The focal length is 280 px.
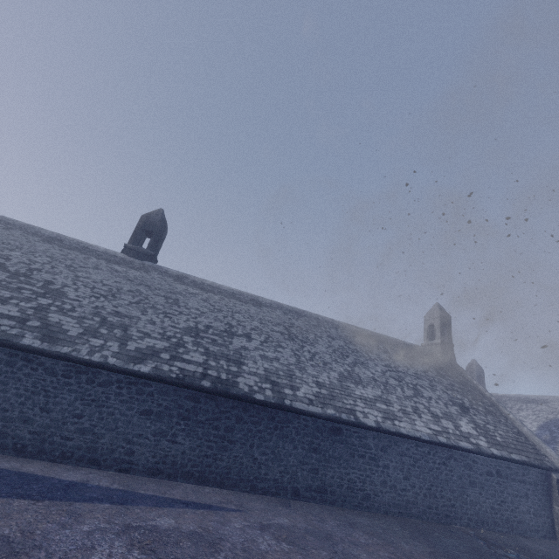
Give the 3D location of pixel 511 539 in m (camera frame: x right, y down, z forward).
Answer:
(9.22, 10.34, 11.12)

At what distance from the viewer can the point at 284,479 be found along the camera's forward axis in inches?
390

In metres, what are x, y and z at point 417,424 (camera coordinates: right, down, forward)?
(6.18, 6.53, 12.55)

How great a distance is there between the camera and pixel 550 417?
24.9 meters

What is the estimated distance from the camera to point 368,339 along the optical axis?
63.1 feet

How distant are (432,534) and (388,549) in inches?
132

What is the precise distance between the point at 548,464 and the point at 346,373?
1064cm

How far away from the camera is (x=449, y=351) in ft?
69.3

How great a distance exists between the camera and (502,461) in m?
13.0

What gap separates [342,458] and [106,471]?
808 centimetres

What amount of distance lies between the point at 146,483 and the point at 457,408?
15275 millimetres

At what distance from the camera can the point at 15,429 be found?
26.8 feet

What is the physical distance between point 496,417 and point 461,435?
4.68m

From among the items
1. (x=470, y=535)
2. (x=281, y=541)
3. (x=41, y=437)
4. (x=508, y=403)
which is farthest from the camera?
(x=508, y=403)

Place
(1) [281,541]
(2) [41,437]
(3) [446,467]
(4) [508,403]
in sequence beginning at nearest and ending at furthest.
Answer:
(1) [281,541] → (2) [41,437] → (3) [446,467] → (4) [508,403]

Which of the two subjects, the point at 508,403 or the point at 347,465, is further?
the point at 508,403

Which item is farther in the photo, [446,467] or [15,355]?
[446,467]

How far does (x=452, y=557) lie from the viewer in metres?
7.98

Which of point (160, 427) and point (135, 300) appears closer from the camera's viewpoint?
point (160, 427)

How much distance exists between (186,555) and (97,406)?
564 centimetres

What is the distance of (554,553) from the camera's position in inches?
417

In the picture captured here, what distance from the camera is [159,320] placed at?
12531 millimetres

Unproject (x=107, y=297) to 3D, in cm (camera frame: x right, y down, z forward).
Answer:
(-782, 82, 1274)
